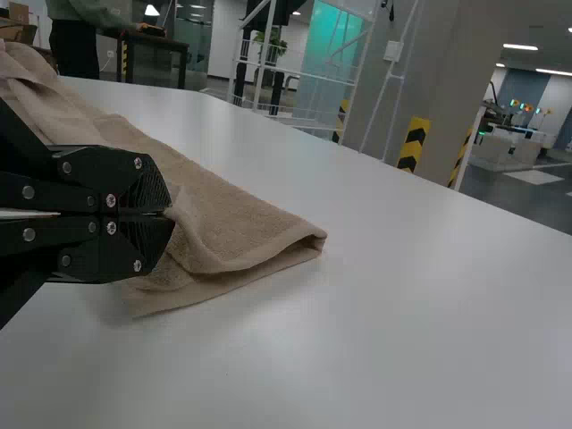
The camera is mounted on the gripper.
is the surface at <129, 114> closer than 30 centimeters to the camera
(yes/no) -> no
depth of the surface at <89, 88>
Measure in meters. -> Around 0.820 meters.
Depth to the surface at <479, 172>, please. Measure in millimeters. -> About 5595 millimeters from the camera.
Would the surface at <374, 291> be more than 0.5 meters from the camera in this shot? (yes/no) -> no
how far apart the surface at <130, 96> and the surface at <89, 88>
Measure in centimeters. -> Straight line: 9.5 centimeters.
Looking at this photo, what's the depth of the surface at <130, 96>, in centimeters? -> 82.4 centimeters or so.
